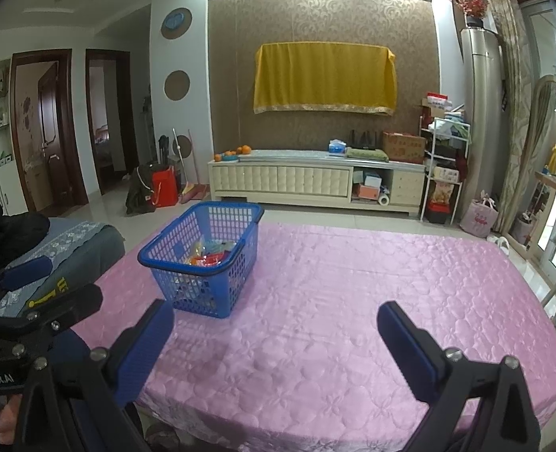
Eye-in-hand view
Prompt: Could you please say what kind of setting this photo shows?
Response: Inside a home

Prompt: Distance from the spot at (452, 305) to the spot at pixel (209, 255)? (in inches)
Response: 20.3

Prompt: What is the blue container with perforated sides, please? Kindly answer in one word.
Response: Basket

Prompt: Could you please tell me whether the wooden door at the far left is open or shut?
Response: Open

